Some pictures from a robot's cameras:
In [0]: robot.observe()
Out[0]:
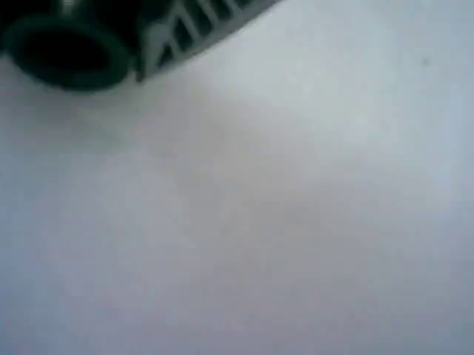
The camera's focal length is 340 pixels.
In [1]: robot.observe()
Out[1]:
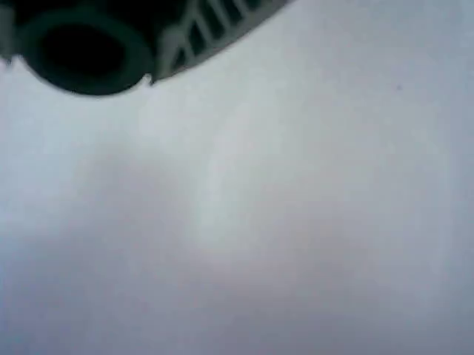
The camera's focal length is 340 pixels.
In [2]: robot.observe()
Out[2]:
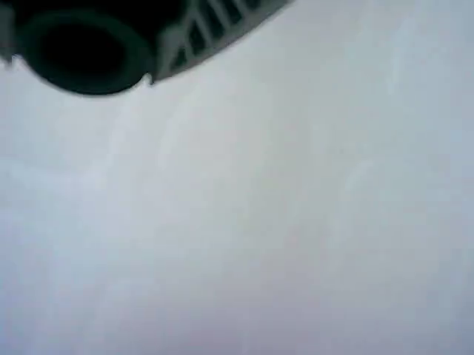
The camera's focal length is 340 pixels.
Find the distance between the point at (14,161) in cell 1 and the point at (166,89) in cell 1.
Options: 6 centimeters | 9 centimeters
9 centimeters
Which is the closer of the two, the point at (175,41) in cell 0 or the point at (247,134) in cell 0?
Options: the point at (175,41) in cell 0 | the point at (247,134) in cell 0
the point at (175,41) in cell 0
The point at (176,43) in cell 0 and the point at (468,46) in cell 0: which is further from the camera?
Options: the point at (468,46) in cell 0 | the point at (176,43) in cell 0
the point at (468,46) in cell 0
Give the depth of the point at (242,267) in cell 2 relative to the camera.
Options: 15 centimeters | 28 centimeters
28 centimeters
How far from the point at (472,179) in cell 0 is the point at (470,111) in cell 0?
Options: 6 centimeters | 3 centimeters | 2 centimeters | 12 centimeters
3 centimeters
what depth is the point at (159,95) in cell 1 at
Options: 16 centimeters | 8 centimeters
16 centimeters
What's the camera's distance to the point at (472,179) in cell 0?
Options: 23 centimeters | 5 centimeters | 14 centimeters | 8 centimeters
14 centimeters
